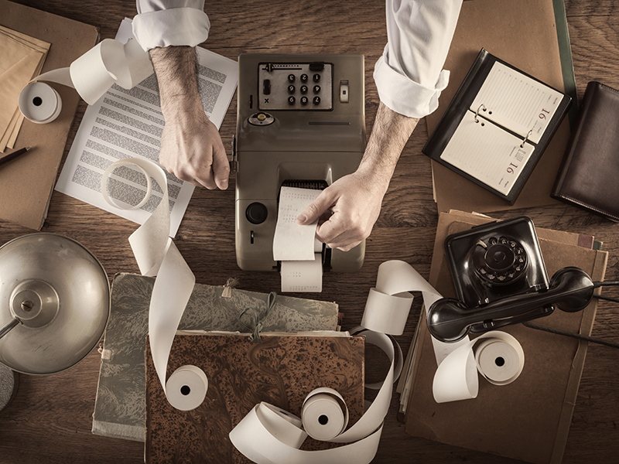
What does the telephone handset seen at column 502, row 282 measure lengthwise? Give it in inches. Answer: 8.7 inches.
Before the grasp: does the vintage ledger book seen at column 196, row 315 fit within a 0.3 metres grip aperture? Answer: Yes.
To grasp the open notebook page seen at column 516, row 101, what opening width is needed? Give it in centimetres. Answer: 8.9 centimetres.
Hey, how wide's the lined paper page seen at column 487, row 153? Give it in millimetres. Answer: 90 millimetres.
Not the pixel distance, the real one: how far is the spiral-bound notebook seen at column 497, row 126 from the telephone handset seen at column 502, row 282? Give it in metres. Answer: 0.267 metres.
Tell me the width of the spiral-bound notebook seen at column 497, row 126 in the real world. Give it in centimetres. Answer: 16.6 centimetres.
